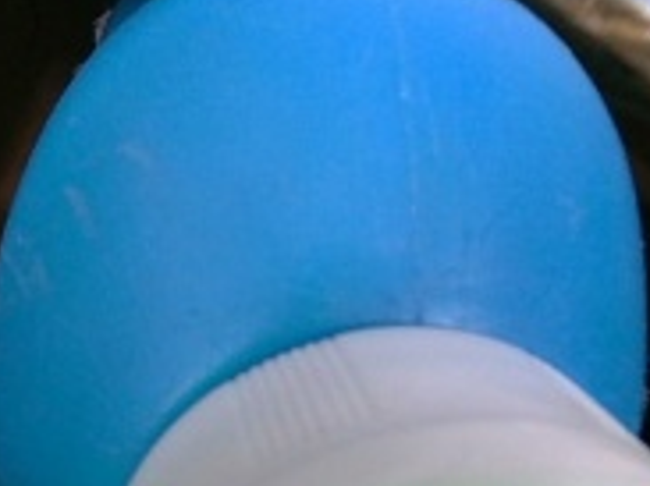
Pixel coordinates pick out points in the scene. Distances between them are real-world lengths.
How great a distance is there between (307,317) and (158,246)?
0.016 metres

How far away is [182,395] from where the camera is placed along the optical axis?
0.243ft

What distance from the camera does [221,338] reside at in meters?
0.074

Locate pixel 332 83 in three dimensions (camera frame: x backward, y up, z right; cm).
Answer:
(-7.6, 1.5, 0.0)

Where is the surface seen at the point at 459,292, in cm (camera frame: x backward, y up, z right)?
(-8.0, -0.5, 1.3)

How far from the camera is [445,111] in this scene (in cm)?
7.8

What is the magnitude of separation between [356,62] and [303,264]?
0.79 inches

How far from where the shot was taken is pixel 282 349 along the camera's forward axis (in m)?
0.075

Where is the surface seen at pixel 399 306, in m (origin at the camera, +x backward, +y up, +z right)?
(-0.077, -0.006, 0.007)

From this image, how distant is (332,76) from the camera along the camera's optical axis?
7.6 centimetres

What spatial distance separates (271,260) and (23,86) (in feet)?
0.540

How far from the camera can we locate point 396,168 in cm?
7.7

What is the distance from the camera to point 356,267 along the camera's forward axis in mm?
76

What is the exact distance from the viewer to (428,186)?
0.256 feet

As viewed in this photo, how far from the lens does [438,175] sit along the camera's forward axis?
3.08 inches
